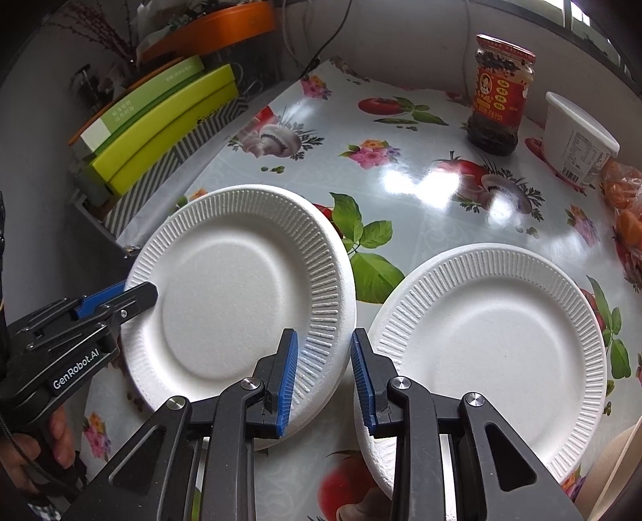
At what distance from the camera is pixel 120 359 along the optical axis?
0.519ft

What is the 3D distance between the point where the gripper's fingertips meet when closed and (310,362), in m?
0.02

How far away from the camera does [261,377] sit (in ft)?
0.28

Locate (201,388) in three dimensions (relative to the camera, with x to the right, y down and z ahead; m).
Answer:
(-0.071, 0.070, 0.123)

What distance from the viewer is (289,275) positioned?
0.470ft

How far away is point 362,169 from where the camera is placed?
212mm

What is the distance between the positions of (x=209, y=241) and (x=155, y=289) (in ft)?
0.18

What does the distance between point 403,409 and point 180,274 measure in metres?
0.17

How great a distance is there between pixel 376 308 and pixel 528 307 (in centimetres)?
10.7

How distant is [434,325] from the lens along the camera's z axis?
0.13 meters

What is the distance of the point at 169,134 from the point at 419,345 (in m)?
0.39

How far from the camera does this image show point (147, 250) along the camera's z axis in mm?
160

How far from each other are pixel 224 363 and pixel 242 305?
37mm

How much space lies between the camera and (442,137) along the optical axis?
228mm

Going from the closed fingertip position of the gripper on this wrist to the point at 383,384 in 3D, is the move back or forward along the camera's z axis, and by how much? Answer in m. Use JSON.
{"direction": "back", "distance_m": 0.052}

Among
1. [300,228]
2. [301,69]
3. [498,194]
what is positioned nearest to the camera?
[300,228]

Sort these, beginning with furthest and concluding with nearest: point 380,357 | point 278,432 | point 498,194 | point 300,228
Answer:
1. point 498,194
2. point 300,228
3. point 380,357
4. point 278,432

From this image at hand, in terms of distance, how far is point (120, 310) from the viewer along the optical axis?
0.12 metres

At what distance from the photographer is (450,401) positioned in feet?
0.23

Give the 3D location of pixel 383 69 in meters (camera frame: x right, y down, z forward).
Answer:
(0.119, -0.380, 0.335)

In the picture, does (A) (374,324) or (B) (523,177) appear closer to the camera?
(A) (374,324)

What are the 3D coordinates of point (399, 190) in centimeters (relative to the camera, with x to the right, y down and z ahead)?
(6.6, -6.9, 19.2)

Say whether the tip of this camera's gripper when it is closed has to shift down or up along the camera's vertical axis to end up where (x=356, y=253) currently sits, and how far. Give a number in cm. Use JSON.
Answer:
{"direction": "up", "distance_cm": 4.9}

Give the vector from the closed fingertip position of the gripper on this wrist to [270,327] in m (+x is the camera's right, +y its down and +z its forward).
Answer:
(-0.029, -0.006, 0.005)

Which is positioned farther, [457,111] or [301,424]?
[457,111]

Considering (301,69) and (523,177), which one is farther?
(301,69)

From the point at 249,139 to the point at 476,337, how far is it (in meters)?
0.28
